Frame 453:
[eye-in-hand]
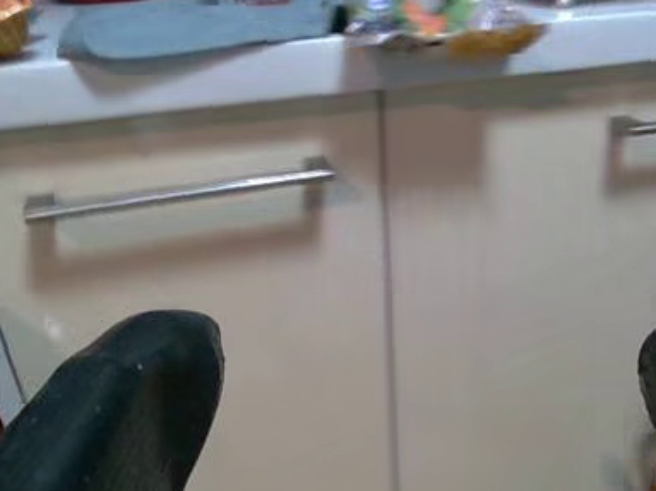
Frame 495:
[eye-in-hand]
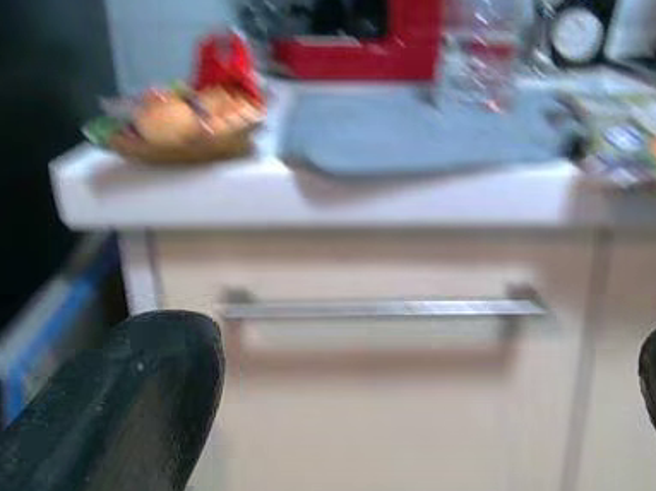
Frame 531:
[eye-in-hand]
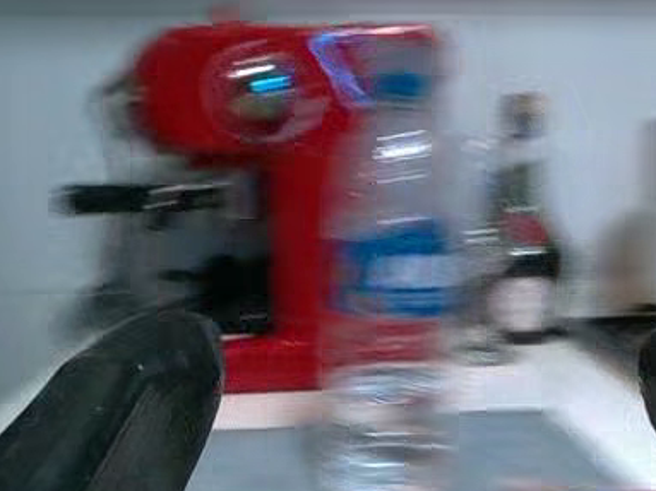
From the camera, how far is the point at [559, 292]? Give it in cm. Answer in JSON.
{"result_cm": 65.9}

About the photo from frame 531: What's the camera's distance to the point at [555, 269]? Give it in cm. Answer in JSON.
{"result_cm": 65.2}

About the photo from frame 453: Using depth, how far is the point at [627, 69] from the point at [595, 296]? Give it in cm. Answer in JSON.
{"result_cm": 19.7}

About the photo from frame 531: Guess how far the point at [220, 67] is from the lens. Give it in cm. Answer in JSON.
{"result_cm": 50.0}

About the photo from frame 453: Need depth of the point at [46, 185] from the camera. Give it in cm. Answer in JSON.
{"result_cm": 43.4}

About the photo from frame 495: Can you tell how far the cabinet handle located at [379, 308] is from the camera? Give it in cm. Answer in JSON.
{"result_cm": 48.6}

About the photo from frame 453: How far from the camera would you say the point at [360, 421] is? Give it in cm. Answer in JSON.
{"result_cm": 59.4}

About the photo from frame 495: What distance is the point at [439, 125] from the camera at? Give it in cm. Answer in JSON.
{"result_cm": 47.8}

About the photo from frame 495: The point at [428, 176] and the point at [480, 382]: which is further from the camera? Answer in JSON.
{"result": "point at [480, 382]"}

